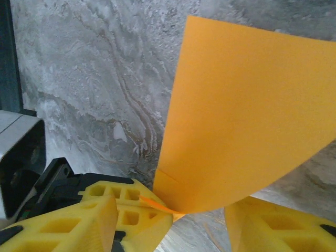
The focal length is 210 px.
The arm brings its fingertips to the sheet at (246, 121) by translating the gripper 3.7 cm right, 3.2 cm up and 2.1 cm forward.
